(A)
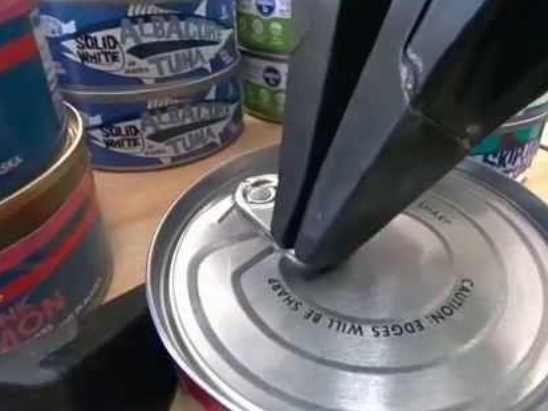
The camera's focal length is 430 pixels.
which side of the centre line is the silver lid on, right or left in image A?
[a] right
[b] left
a
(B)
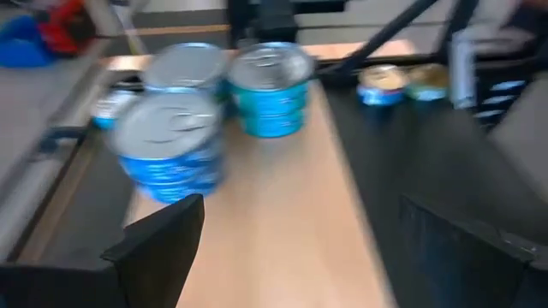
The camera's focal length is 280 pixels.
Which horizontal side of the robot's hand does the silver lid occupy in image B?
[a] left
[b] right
a
